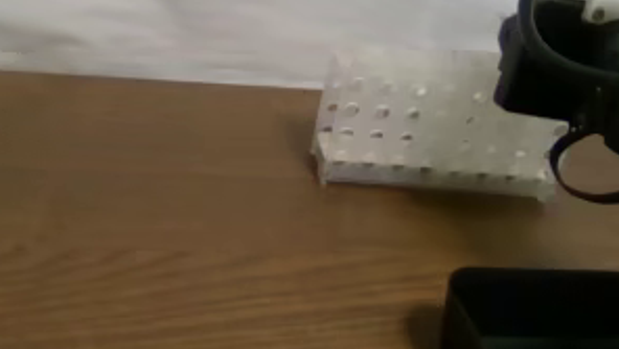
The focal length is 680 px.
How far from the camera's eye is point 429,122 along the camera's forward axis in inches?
19.89

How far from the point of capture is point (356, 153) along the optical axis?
509 mm

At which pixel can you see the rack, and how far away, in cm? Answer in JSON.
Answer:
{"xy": [429, 134], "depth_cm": 51.0}

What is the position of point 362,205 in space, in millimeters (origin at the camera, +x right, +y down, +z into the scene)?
(35, 22, 497)

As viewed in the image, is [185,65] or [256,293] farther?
[185,65]

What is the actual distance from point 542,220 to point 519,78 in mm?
164

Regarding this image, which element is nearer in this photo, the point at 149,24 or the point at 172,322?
the point at 172,322

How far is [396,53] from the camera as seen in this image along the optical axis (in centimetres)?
48.9

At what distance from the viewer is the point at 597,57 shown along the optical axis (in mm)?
373

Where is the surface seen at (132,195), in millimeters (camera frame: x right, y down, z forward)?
(-121, 15, 453)

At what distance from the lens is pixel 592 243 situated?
0.508m

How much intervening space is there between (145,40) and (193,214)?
8.82 inches

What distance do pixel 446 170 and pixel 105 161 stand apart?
253 mm

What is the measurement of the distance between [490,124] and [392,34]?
6.77 inches

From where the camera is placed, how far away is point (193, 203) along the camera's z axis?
459 mm

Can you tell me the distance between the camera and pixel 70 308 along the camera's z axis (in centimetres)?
35.0

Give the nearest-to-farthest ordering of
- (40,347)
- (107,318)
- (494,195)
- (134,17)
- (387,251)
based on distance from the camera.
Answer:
(40,347), (107,318), (387,251), (494,195), (134,17)

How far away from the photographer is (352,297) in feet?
1.339
